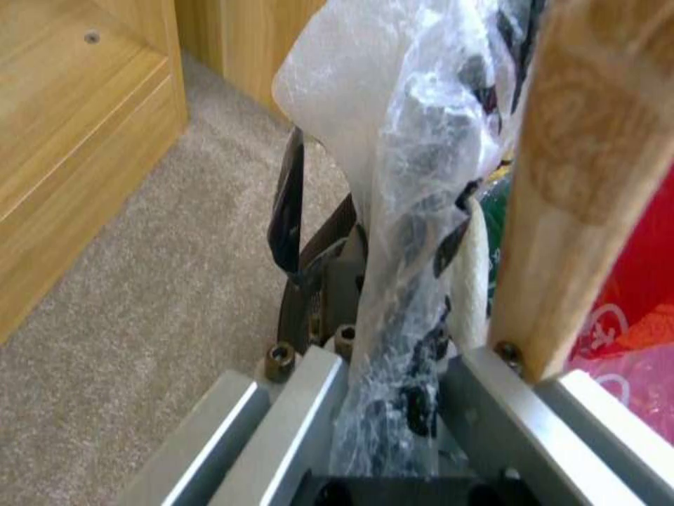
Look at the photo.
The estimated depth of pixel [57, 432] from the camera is 0.31 m.
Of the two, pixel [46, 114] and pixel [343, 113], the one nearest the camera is pixel [343, 113].
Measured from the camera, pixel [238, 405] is 0.08 m away.
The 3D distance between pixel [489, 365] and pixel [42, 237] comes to 0.40 m.
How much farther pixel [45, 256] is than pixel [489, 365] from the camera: 0.25 m.
